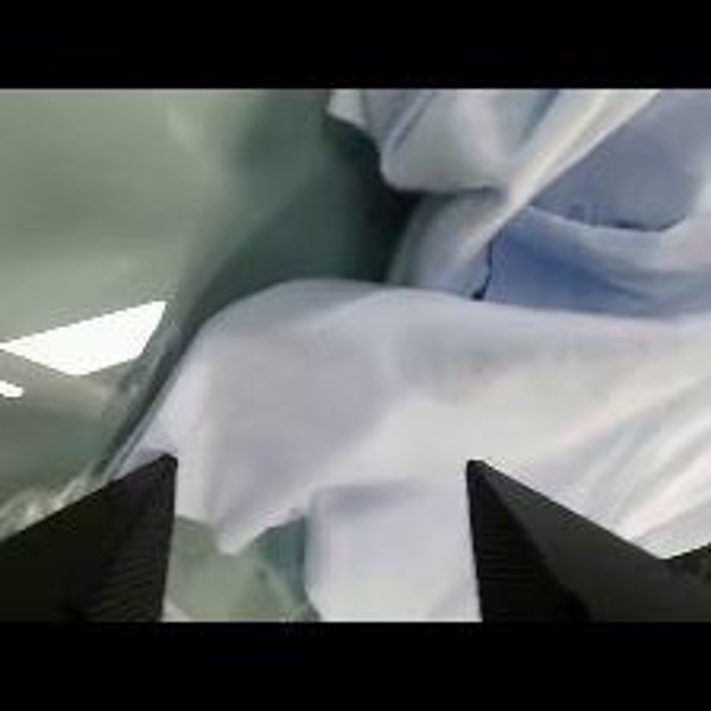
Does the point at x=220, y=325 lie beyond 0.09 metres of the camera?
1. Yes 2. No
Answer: 1
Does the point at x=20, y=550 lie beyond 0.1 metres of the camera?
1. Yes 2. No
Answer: 2
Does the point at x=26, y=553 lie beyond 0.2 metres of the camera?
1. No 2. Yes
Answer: 1
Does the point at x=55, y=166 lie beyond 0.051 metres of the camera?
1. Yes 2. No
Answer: 1
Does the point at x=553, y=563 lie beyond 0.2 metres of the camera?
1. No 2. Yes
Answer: 1
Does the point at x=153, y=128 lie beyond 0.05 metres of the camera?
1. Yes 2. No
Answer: 1
